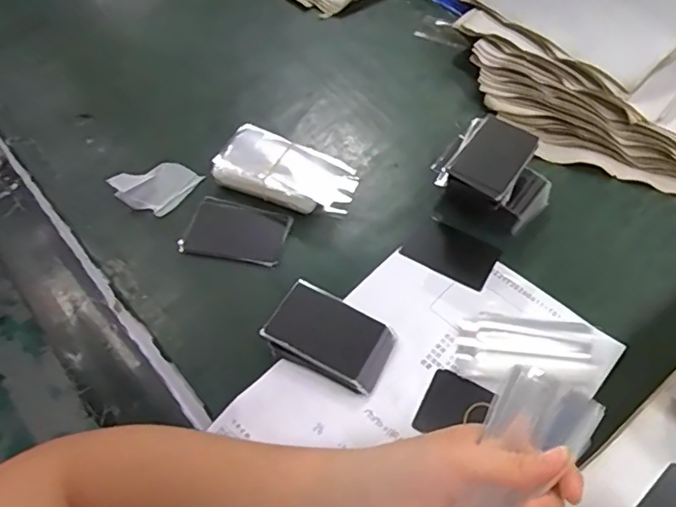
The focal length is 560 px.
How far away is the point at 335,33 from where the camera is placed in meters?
0.71

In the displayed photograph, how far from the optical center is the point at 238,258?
0.51m

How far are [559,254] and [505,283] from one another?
0.06m

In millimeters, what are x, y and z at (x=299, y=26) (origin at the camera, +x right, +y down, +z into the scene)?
(-47, -287, 717)

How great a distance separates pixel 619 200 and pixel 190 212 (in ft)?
1.40

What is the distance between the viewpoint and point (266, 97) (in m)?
0.61

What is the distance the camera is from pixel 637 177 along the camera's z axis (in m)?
0.56

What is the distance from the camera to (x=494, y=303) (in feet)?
1.58

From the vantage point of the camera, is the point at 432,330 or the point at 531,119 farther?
the point at 531,119

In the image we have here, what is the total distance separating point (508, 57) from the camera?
24.17 inches

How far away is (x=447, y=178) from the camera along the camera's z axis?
1.670 feet

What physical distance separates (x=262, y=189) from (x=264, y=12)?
1.003ft

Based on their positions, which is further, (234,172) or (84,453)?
(234,172)

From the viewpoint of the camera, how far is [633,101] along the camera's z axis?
0.57 meters

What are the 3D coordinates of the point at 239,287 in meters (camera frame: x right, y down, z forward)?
(-0.084, 0.029, 0.497)

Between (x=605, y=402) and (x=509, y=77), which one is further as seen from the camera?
(x=509, y=77)

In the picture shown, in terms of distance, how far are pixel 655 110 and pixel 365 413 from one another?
442mm

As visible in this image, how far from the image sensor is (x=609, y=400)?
43.1cm

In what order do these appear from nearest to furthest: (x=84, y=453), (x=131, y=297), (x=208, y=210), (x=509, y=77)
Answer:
(x=84, y=453), (x=131, y=297), (x=208, y=210), (x=509, y=77)

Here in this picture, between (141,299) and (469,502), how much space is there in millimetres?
319

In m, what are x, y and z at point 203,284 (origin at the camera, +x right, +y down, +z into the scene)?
(-0.115, 0.027, 0.502)

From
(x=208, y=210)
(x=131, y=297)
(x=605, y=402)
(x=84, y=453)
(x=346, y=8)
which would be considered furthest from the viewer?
(x=346, y=8)

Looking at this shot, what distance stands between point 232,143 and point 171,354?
0.21 metres
